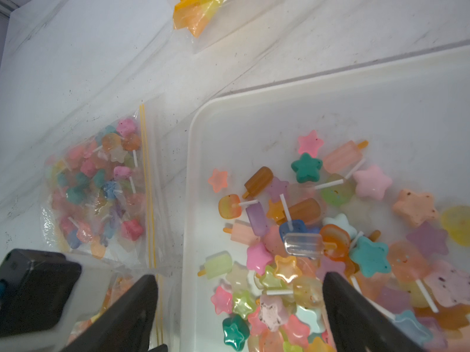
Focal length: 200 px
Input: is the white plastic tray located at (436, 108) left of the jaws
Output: nope
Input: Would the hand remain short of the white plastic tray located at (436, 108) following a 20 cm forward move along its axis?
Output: nope
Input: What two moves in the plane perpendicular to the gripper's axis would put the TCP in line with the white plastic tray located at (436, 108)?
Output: 14.2 cm right, 6.3 cm up
